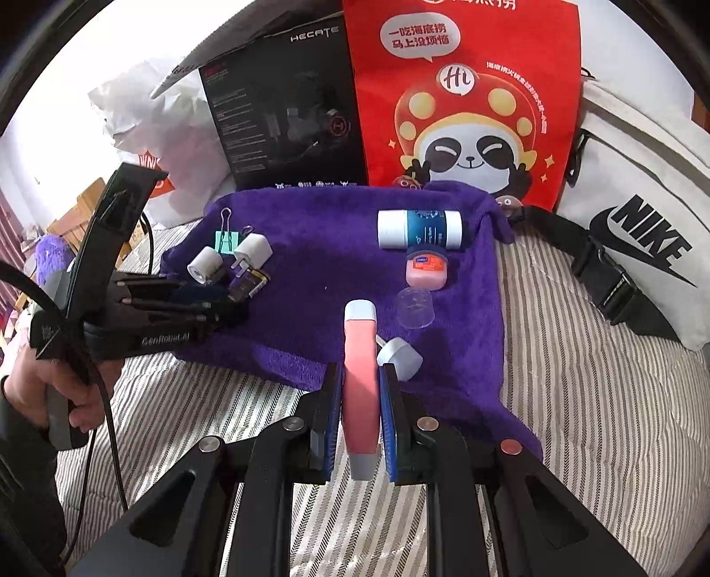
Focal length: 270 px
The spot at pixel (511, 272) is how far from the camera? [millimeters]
The depth is 227 millimeters.
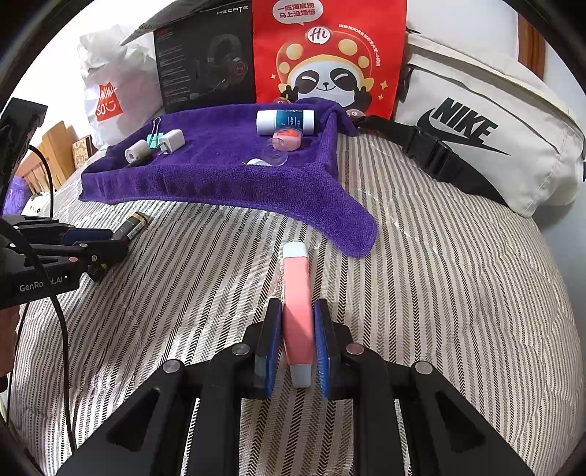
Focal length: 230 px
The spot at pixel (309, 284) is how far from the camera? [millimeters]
The depth is 129 millimeters.
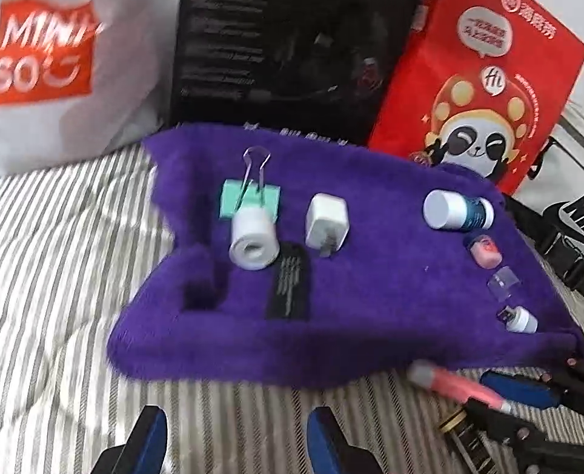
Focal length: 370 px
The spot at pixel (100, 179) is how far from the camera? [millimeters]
The depth is 286 millimeters.
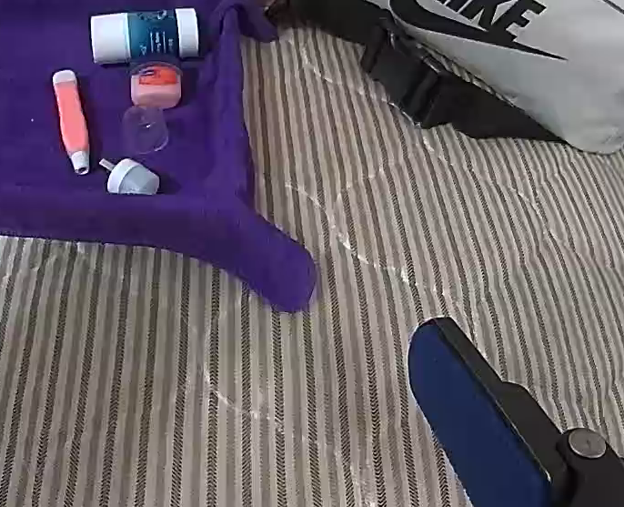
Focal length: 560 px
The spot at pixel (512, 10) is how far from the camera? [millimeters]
The depth is 354 millimeters.
